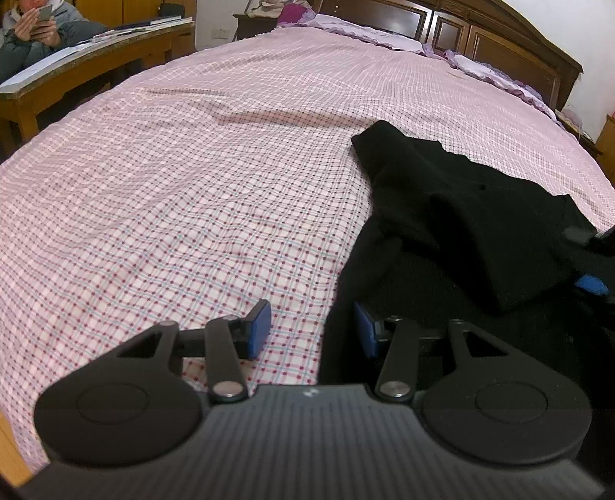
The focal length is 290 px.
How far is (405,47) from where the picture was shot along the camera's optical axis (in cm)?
115.6

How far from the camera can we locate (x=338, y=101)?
0.393 metres

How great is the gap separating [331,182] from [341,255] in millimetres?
90

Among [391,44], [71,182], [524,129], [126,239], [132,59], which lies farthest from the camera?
[391,44]

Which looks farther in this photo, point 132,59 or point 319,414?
point 132,59

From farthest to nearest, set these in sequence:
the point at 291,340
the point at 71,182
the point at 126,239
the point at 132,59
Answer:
the point at 132,59, the point at 71,182, the point at 126,239, the point at 291,340

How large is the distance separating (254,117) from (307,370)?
1.006 feet

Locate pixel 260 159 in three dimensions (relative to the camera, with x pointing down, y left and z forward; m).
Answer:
(-0.079, 0.052, 0.277)

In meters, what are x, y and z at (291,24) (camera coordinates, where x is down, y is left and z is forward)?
(-1.139, 0.108, 1.222)

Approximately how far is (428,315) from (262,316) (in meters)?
0.107

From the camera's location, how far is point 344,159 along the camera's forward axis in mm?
294

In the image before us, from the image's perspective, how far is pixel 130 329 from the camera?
134mm

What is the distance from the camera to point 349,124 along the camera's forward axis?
352mm

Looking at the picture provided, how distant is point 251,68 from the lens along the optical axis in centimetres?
51.5

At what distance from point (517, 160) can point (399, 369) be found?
48.2 centimetres

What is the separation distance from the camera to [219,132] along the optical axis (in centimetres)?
30.8

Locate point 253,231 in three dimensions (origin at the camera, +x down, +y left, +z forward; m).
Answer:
(-0.005, 0.042, 0.205)

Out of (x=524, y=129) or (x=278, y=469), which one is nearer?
(x=278, y=469)

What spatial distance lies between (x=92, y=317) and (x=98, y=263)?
4.0cm

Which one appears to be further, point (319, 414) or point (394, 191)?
point (394, 191)

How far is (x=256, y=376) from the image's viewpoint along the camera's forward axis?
13.1cm

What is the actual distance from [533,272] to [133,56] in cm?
93.4

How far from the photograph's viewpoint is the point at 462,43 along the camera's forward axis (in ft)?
4.524
